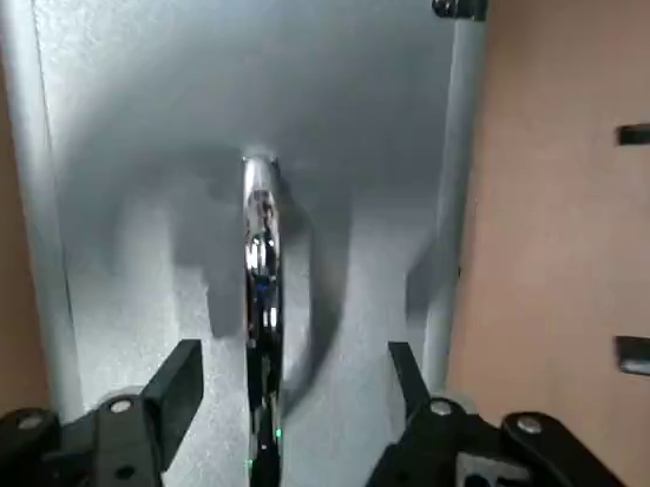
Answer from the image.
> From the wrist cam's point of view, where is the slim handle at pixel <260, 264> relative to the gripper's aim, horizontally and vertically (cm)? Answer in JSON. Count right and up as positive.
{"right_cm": -0.8, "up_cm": 3.9}
